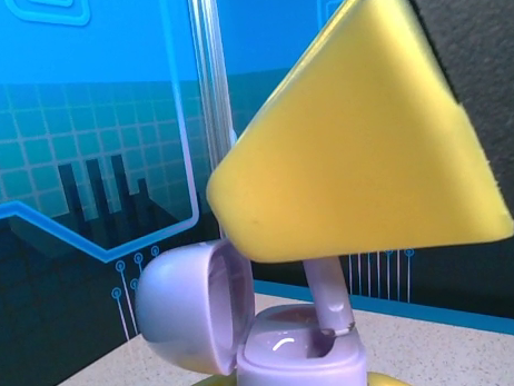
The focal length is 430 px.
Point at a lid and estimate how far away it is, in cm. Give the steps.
Position in the image: (194, 294)
Endpoints: (195, 245), (195, 370)
Apparent span = 370 − 245 = 125 px
Actual span ≈ 1.9 cm
Distance from the camera = focal length × actual span ÷ apparent span = 430 × 1.9 ÷ 125 = 6.5 cm
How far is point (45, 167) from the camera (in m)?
0.575
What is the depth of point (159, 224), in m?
0.754
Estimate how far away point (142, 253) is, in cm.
72.7
